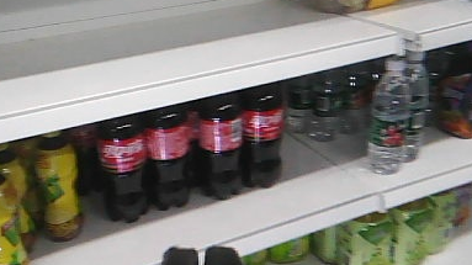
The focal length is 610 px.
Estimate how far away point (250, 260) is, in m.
1.27
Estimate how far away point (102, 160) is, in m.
0.99
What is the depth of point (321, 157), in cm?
123.7
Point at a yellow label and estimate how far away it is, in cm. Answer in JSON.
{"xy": [56, 165], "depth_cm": 94.5}
